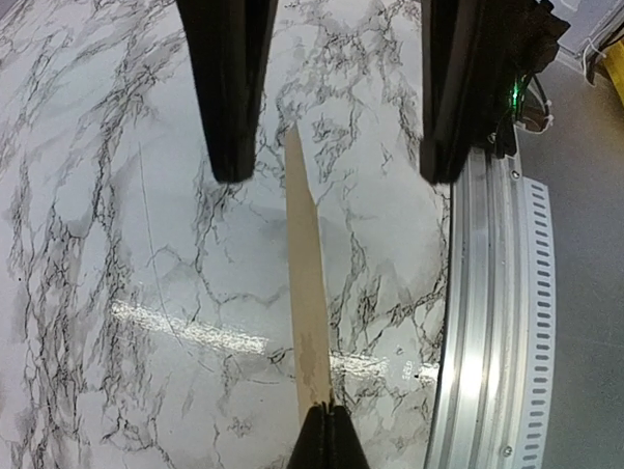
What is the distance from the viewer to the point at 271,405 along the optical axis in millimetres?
233

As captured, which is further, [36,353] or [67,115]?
[67,115]

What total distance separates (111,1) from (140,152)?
0.954ft

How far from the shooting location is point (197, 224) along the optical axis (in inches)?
10.74

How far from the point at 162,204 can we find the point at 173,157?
0.046 metres

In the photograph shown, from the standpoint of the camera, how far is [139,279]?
0.830 feet

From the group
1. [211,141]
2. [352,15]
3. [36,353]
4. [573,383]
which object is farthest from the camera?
[352,15]

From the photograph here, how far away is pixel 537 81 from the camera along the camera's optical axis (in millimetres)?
389

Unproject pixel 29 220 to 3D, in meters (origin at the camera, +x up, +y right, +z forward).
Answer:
(0.014, -0.266, 0.256)

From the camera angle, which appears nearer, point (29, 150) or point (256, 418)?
point (256, 418)

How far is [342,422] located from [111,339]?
22.8 cm

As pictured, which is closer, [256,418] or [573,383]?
[256,418]

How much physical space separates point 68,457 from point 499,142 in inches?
19.89

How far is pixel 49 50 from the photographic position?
327 millimetres

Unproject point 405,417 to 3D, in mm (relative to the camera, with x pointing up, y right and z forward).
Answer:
(-141, 71, 239)

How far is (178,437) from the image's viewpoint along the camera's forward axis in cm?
21.7

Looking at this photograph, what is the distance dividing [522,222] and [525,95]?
7.72 inches

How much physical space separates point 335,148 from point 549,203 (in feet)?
0.806

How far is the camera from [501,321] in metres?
0.275

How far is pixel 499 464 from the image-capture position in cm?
23.0

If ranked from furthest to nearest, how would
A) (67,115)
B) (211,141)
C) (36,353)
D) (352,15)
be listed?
(352,15) > (67,115) > (36,353) > (211,141)

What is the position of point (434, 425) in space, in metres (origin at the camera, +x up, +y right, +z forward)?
(-0.153, 0.097, 0.240)

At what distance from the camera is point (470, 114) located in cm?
6.6
